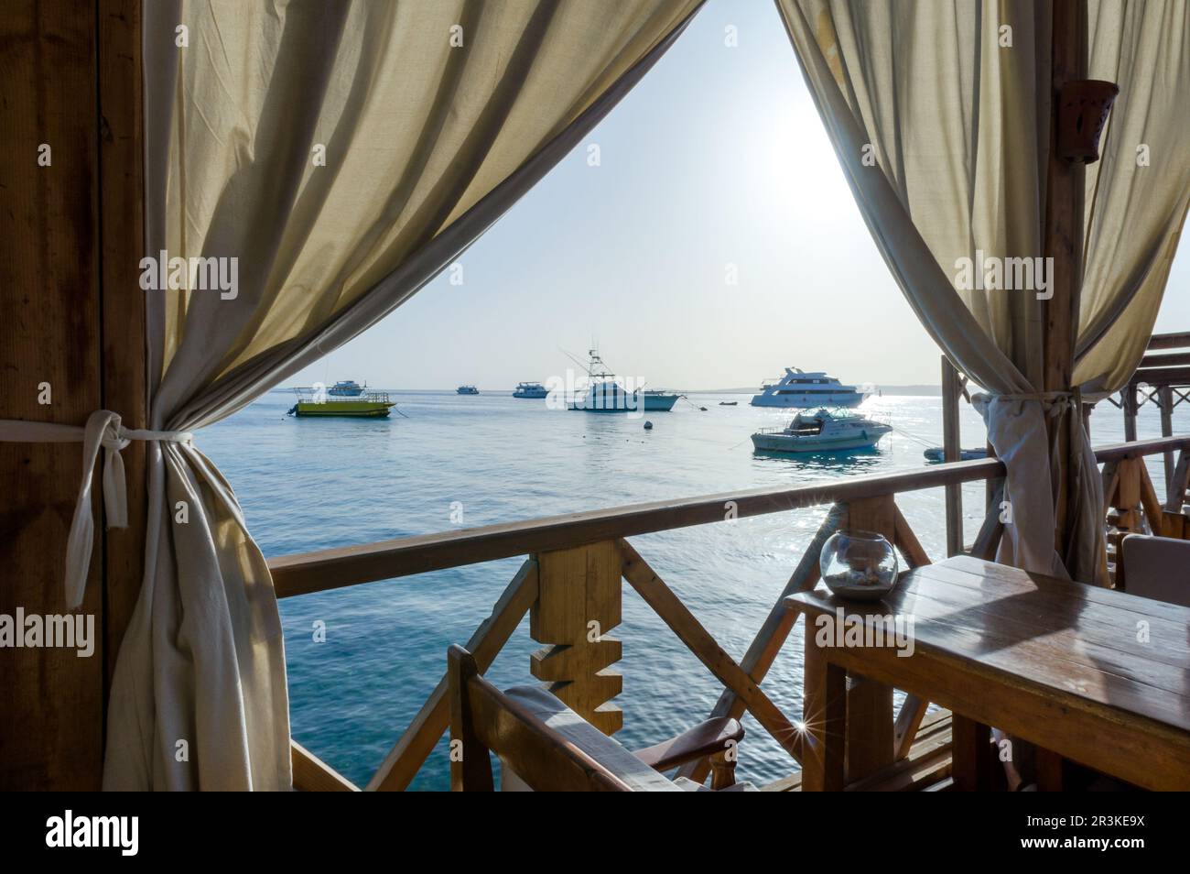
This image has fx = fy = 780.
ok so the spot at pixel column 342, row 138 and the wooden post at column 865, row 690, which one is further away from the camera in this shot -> The wooden post at column 865, row 690.
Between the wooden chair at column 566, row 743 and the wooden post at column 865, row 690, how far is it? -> 5.1 ft.
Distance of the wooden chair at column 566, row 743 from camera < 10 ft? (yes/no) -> Yes.
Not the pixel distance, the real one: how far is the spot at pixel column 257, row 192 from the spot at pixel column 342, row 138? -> 0.9 ft.
